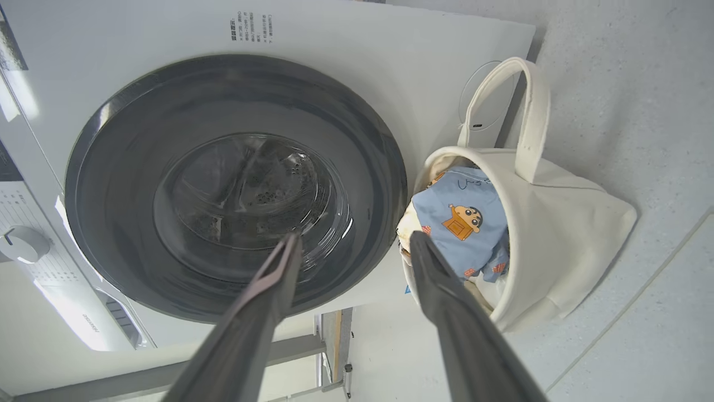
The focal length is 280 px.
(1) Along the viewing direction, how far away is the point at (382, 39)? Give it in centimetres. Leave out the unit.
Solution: 36.0
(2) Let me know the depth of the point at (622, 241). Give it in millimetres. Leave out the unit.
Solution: 329
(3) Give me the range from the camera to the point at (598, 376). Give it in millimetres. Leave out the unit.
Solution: 393
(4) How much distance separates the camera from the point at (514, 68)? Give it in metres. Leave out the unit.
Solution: 0.306
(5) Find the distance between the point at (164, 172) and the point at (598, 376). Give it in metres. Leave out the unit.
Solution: 0.704
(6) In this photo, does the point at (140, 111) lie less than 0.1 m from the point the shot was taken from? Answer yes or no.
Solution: no
